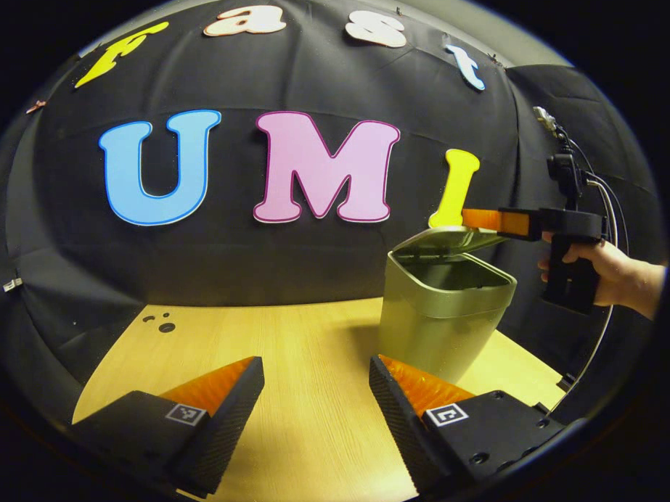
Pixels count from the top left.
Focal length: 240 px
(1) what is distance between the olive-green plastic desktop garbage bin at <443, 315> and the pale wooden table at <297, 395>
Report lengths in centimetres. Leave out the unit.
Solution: 31.9
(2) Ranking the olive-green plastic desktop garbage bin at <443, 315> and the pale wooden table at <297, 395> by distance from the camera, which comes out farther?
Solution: pale wooden table
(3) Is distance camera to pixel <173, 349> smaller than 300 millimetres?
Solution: no
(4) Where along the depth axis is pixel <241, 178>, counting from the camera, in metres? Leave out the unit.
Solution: 0.453
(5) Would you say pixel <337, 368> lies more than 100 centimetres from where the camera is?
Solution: no
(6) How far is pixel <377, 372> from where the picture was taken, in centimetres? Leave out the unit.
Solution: 12.4
